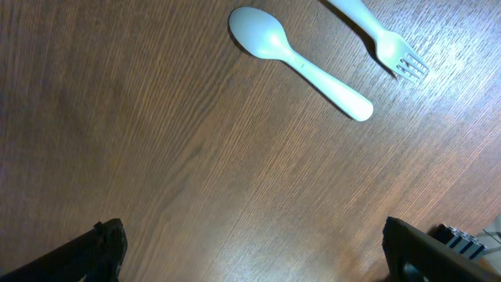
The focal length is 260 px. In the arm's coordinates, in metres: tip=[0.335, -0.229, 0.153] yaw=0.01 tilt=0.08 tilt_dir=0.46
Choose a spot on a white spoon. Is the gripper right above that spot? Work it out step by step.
White spoon: at (256, 28)
Going straight down, the gripper lands at: (236, 111)
Gap right in the image ≈ 0.018 m
Gap up in the image ≈ 0.074 m
Image right, in the arm's axes = (cos(yaw), sin(yaw)) = (cos(0.01), sin(0.01)) = (1.000, 0.010)
Image up, in the arm's axes = (-sin(yaw), cos(yaw)) = (-0.010, 1.000)
Move = gap right × image right + gap up × image up = 0.018 × (1.000, 0.010) + 0.074 × (-0.010, 1.000) = (0.017, 0.074) m
Goal = tip + move = (0.335, -0.229) + (0.017, 0.074) = (0.352, -0.155) m
Length of the move = √(0.017² + 0.074²) = 0.076 m
Lined up (within 0.02 m)? 0.076 ≥ 0.02, so no
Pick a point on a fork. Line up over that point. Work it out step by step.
Fork: at (397, 56)
Going straight down, the gripper lands at: (236, 111)
Gap right in the image ≈ 0.146 m
Gap up in the image ≈ 0.052 m
Image right, in the arm's axes = (cos(yaw), sin(yaw)) = (cos(0.01), sin(0.01)) = (1.000, 0.010)
Image up, in the arm's axes = (-sin(yaw), cos(yaw)) = (-0.010, 1.000)
Move = gap right × image right + gap up × image up = 0.146 × (1.000, 0.010) + 0.052 × (-0.010, 1.000) = (0.145, 0.053) m
Goal = tip + move = (0.335, -0.229) + (0.145, 0.053) = (0.480, -0.176) m
Length of the move = √(0.145² + 0.053²) = 0.154 m
Already lined up (within 0.02 m)? 0.154 ≥ 0.02, so no
